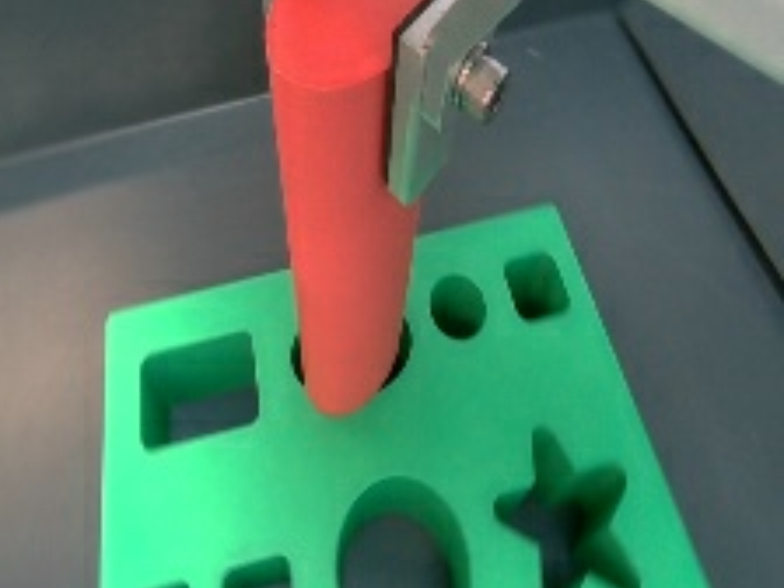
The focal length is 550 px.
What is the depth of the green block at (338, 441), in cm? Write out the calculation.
Real size ≈ 23.3 cm
Edge pixels: (106, 441), (645, 441)
Size in the image = 645 - 106 = 539 px
Depth = focal length · real size / size in the image = 550 · 23.3 / 539 = 23.8 cm
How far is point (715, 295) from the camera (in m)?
0.313
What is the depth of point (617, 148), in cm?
36.1
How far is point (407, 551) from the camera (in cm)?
26.1
